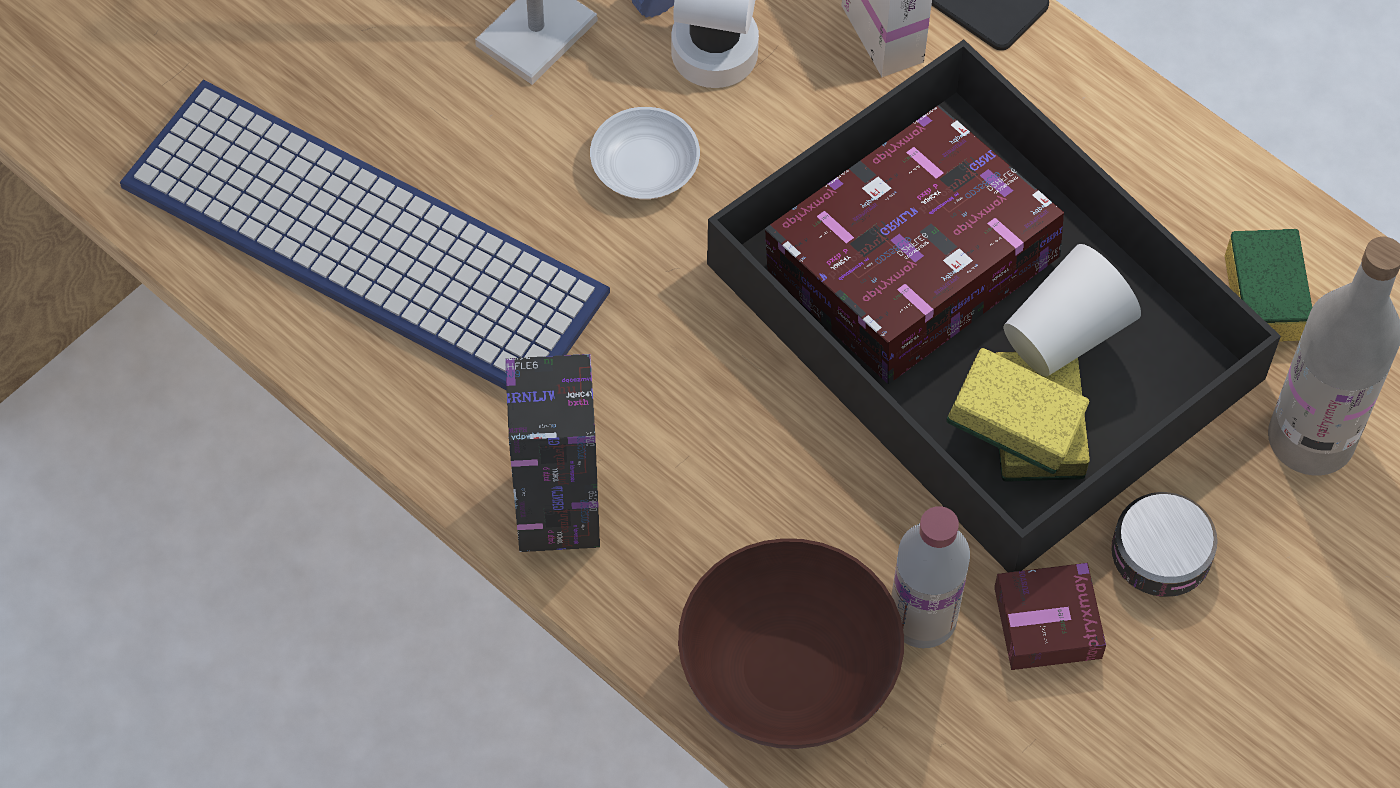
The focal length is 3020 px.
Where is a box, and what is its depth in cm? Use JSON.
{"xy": [1049, 616], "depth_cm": 248.4}
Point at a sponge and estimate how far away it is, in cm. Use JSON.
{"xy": [1271, 278], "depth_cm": 263.1}
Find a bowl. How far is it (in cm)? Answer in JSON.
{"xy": [791, 643], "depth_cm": 249.7}
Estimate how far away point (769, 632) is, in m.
2.501
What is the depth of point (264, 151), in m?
2.712
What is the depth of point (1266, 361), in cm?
258.9
